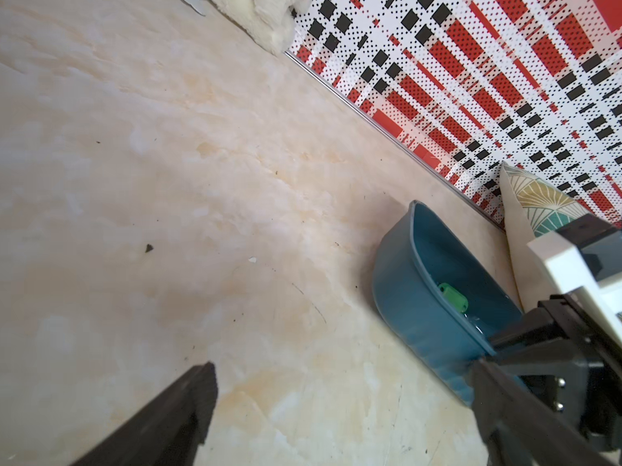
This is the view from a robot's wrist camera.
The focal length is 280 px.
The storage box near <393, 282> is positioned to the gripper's right.
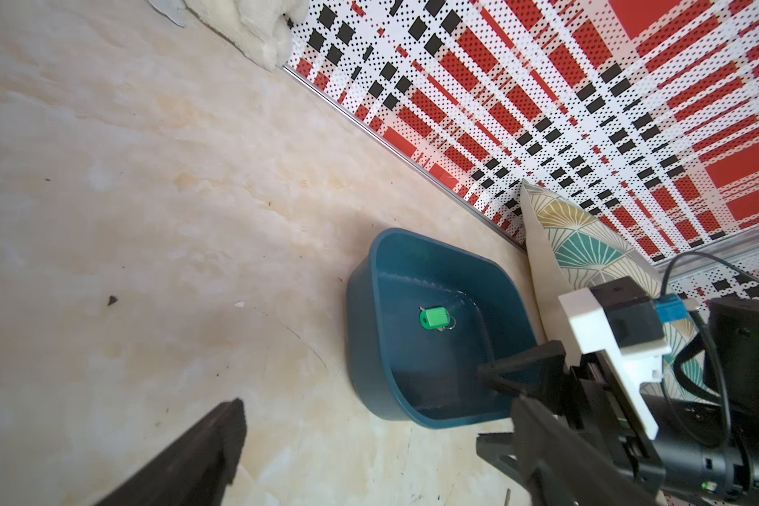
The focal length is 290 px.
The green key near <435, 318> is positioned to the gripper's right.
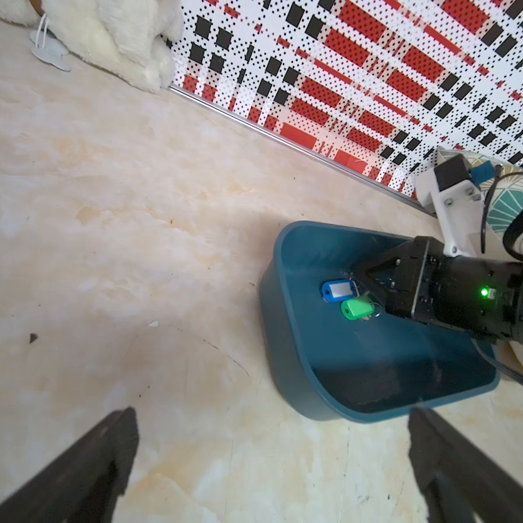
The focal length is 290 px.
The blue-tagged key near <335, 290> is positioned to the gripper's right.
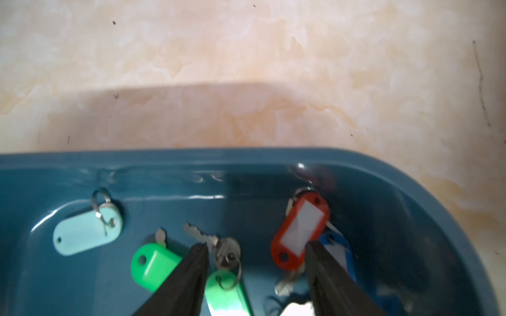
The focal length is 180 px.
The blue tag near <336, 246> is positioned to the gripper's right.
